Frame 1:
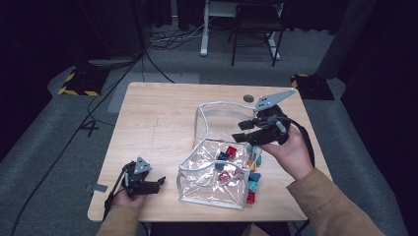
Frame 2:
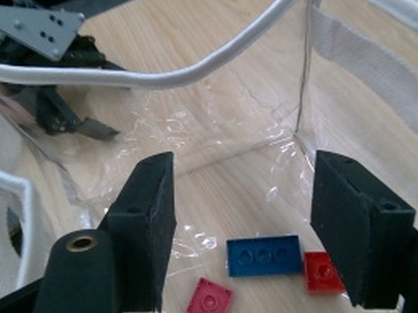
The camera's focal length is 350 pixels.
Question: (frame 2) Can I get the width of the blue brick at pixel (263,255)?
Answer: Around 0.03 m

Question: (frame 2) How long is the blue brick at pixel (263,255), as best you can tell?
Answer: Around 0.06 m

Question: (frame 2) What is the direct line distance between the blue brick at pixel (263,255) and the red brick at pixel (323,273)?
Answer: Around 0.05 m

